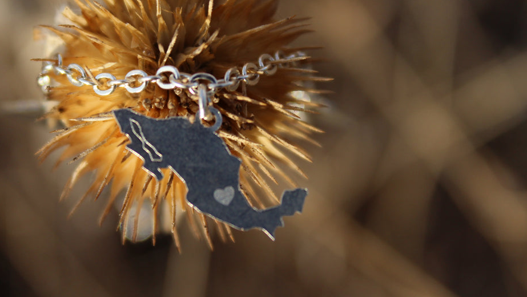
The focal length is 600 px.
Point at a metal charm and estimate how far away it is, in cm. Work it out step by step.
Location: (202, 169)
Edge pixels: (116, 109), (282, 223)
Apparent size = sqrt((282 - 116)^2 + (223 - 109)^2) = 201 px
True size ≈ 2.0 cm
Depth = focal length * true size / apparent size = 600 * 2.0 / 201 = 6.0 cm
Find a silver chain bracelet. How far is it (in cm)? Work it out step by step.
Location: (169, 76)
Edge pixels: (37, 81), (308, 59)
Apparent size = sqrt((308 - 37)^2 + (81 - 59)^2) = 272 px
True size ≈ 2.8 cm
Depth = focal length * true size / apparent size = 600 * 2.8 / 272 = 6.2 cm
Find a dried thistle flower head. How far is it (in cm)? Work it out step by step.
Location: (187, 46)
Edge pixels: (48, 98), (311, 71)
Apparent size = sqrt((311 - 48)^2 + (98 - 71)^2) = 264 px
True size ≈ 3.0 cm
Depth = focal length * true size / apparent size = 600 * 3.0 / 264 = 6.8 cm
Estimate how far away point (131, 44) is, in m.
0.07
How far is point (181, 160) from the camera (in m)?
0.06
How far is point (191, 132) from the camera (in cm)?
5.9
